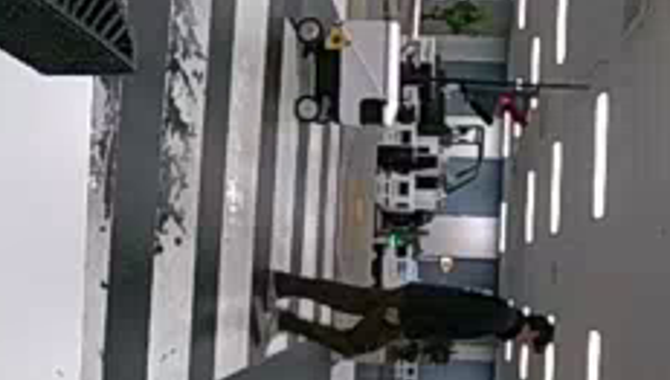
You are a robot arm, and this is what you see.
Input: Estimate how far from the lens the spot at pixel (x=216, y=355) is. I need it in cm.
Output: About 310 cm
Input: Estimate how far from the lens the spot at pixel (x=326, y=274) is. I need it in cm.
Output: About 609 cm
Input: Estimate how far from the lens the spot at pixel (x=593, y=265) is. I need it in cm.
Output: About 631 cm
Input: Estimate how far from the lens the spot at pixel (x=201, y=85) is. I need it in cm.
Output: About 288 cm
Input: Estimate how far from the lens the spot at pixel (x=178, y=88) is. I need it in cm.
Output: About 263 cm
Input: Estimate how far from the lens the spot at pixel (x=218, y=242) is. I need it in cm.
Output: About 314 cm
